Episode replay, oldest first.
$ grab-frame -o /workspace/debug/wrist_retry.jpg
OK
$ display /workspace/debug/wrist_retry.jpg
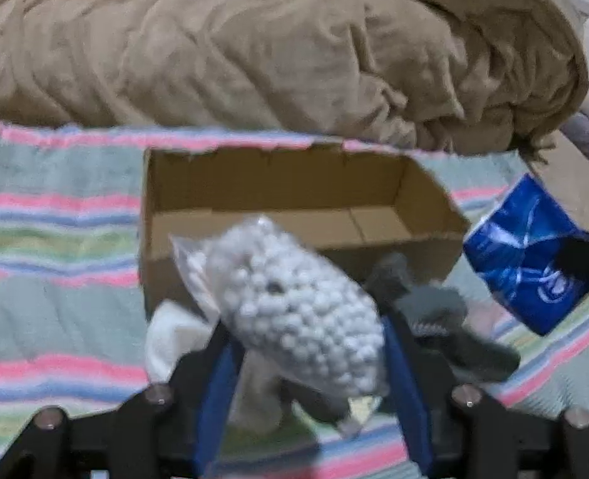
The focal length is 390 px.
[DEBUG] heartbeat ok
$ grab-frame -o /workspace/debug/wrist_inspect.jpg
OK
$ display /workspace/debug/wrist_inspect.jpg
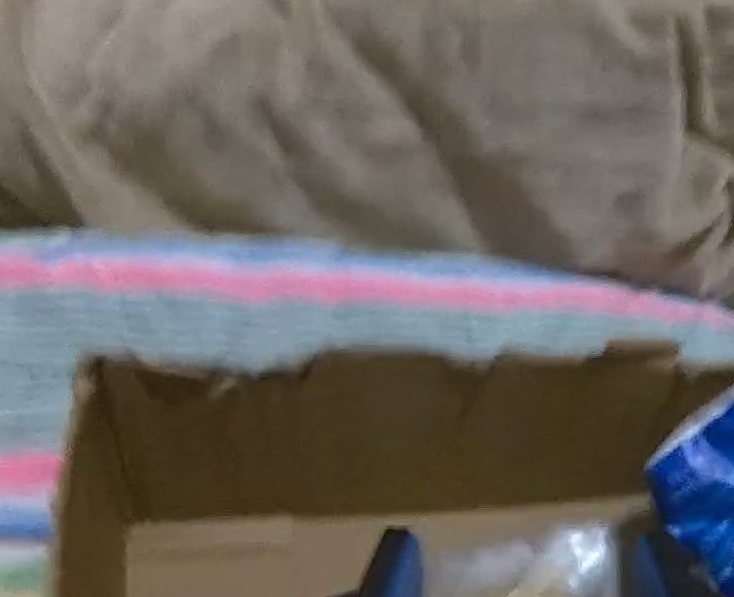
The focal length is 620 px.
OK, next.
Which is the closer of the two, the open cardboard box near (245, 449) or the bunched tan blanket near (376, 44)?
the open cardboard box
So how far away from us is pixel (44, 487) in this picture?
about 18.2 cm
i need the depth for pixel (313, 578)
about 17.4 cm
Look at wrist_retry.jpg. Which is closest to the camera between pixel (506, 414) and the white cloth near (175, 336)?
pixel (506, 414)
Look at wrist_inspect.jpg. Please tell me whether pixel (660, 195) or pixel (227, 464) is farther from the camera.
pixel (660, 195)
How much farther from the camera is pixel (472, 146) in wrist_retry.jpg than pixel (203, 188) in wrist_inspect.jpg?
29.7 cm
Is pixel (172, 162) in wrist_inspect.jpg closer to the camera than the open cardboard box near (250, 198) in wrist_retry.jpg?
yes
